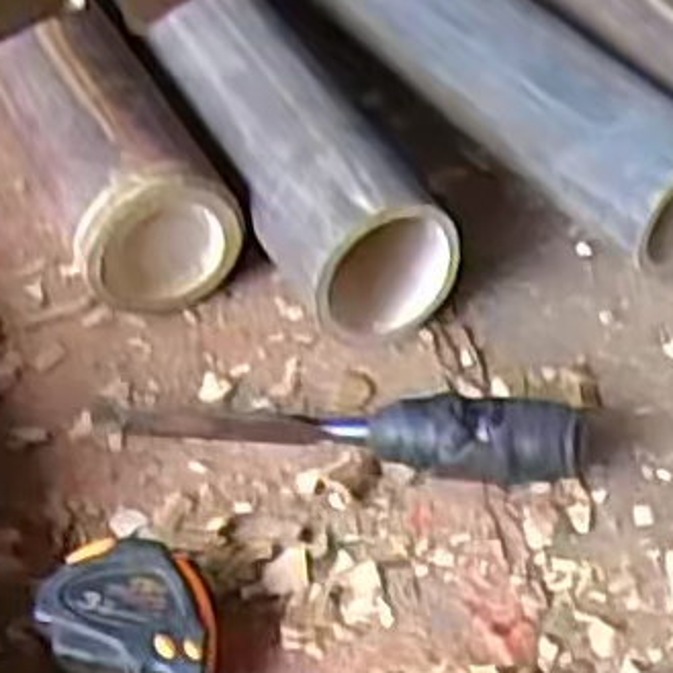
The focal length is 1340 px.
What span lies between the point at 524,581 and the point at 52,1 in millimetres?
409

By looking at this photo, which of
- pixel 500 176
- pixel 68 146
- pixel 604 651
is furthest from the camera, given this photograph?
pixel 500 176

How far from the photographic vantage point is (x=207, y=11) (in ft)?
2.325

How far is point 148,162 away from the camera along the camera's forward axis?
605 mm

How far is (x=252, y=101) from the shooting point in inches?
25.78

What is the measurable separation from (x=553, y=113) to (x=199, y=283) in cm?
19.3

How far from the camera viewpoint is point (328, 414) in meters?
0.609

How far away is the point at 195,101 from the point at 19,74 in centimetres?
8.5

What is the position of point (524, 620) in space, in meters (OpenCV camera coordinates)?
(0.076, 0.115, 0.534)

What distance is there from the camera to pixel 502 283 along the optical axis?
669 millimetres

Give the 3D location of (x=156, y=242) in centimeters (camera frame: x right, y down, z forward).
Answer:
(-8.3, -4.3, 63.0)

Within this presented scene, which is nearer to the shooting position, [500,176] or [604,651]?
[604,651]

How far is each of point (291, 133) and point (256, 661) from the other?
24.4 centimetres

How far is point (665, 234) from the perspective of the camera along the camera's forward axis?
644 millimetres

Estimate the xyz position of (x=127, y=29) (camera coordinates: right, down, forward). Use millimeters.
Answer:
(-113, -166, 751)

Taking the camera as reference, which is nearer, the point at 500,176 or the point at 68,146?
the point at 68,146

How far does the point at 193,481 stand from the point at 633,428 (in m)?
0.199

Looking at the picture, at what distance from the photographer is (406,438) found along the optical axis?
22.56 inches

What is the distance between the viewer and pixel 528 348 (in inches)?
25.26

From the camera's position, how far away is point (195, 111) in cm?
68.4

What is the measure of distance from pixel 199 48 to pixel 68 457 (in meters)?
0.227

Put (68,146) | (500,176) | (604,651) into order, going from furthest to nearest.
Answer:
(500,176) > (68,146) > (604,651)
